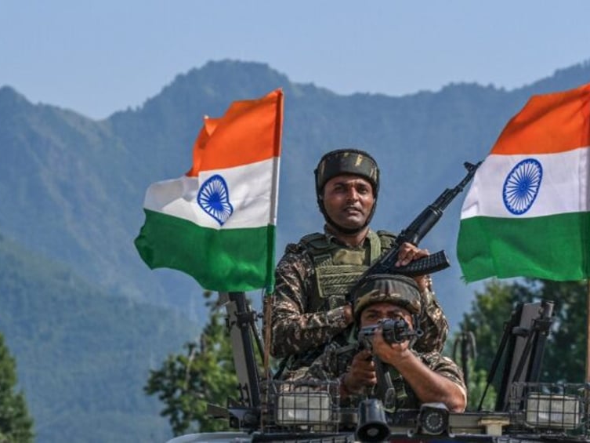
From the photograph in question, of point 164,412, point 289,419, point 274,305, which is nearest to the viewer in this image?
point 289,419

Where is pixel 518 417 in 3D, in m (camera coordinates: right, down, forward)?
(1.34, 1.17, 14.09)

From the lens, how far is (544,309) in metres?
16.2

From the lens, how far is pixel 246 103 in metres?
16.3

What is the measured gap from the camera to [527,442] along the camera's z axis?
13.9 m

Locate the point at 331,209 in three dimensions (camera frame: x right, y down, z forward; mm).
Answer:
(250, -82, 16328)

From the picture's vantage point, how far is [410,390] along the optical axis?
48.4 ft

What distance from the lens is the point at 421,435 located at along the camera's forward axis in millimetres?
13633

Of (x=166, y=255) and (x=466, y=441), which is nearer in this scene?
(x=466, y=441)

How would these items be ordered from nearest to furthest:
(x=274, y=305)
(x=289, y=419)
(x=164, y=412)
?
(x=289, y=419) < (x=274, y=305) < (x=164, y=412)

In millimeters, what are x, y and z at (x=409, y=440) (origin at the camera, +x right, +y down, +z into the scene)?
(662, 1264, 13617)

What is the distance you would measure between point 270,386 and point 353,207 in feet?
8.96

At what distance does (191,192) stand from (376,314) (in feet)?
7.51

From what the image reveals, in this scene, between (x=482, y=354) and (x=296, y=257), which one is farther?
(x=482, y=354)

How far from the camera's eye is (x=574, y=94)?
1667 centimetres

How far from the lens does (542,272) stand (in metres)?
16.3

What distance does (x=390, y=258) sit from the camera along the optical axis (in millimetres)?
15867

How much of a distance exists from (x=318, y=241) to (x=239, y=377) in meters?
1.15

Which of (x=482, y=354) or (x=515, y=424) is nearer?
(x=515, y=424)

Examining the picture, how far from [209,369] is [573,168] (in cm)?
6288

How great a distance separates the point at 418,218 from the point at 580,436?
294 cm

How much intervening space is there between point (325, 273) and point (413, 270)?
99cm

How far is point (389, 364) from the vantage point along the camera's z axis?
14.4m
